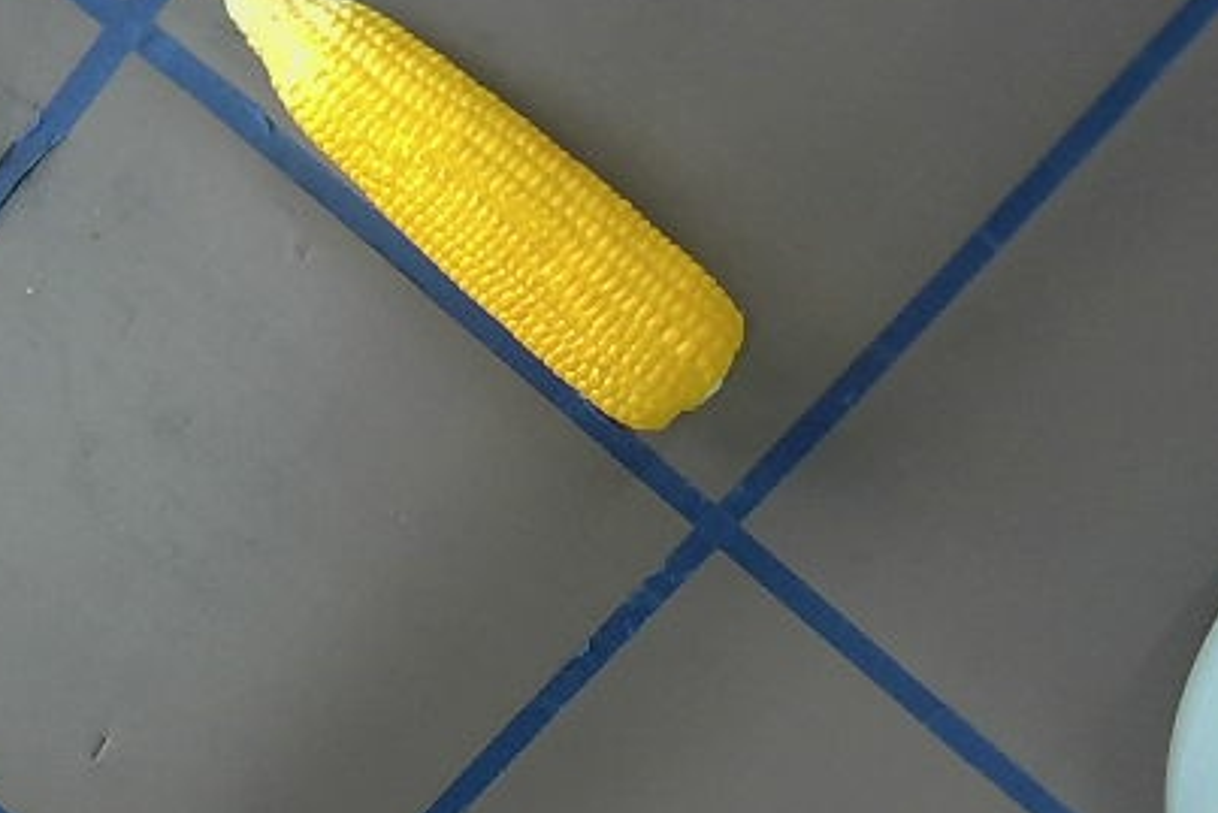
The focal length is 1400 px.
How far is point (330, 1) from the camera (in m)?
0.39
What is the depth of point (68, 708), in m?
0.47
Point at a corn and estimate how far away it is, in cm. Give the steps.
Pixel: (548, 249)
Edge pixels: (415, 242), (522, 119)
Apparent size = √((522 − 415)² + (242 − 119)²) = 163 px
Physical size ≈ 4.6 cm
Distance from the camera = focal length × physical size ÷ apparent size = 1400 × 4.6 ÷ 163 = 39.5 cm
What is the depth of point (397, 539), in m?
0.46
